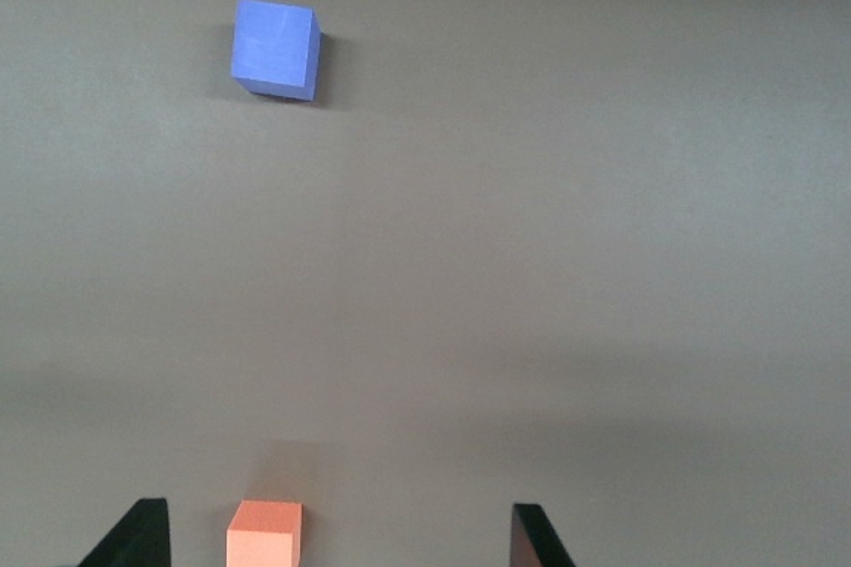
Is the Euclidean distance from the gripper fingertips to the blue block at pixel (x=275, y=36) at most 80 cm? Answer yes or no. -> yes
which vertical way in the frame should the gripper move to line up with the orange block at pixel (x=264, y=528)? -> down
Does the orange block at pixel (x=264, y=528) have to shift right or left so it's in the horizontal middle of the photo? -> right
